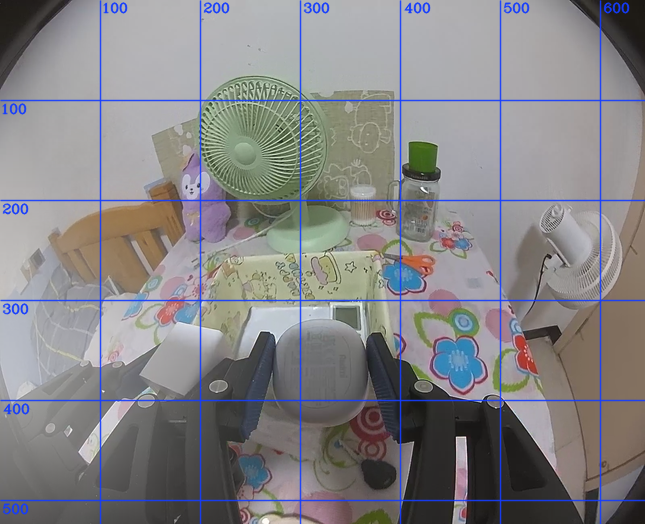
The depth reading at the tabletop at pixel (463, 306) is 32.8 centimeters.
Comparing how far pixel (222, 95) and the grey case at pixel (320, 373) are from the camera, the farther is pixel (222, 95).
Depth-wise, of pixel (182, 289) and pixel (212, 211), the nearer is pixel (182, 289).
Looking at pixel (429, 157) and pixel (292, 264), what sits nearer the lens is pixel (292, 264).
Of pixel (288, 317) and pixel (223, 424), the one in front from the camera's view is pixel (223, 424).
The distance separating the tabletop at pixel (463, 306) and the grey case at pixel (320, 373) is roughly 31.2 centimeters.
